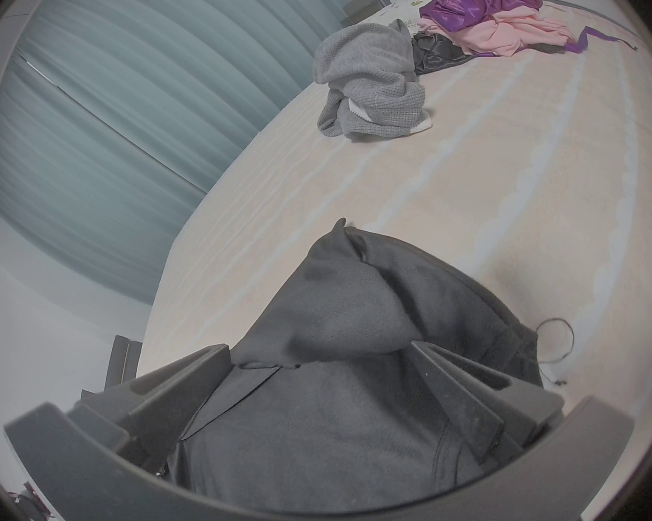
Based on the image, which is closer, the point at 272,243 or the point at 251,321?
the point at 251,321

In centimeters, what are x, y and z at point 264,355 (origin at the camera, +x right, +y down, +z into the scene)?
(-5.1, 8.1, 15.2)

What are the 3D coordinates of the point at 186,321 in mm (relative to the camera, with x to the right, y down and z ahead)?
(-279, 127, 332)

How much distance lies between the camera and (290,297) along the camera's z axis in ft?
0.51

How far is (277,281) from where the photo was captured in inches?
8.14

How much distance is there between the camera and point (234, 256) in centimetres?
30.2

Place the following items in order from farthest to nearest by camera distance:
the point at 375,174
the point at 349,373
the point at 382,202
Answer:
the point at 375,174 > the point at 382,202 > the point at 349,373

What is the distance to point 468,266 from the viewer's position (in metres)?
0.10

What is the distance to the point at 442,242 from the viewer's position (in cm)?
12.1

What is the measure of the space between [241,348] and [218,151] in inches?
54.66

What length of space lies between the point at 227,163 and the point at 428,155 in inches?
55.17

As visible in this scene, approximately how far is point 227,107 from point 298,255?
1319 mm

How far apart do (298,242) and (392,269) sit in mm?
117

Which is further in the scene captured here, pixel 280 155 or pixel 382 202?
pixel 280 155

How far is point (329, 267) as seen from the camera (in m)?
0.15

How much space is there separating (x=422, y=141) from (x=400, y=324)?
0.18 metres

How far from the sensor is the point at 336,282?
0.450ft

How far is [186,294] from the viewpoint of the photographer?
397 mm

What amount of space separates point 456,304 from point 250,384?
0.580ft

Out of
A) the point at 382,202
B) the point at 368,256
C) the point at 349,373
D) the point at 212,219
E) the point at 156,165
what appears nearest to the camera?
the point at 349,373

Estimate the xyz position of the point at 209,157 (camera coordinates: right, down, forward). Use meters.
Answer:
(-0.788, -0.694, 1.094)

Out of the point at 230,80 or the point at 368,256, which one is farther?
the point at 230,80

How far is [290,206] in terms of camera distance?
0.858 ft
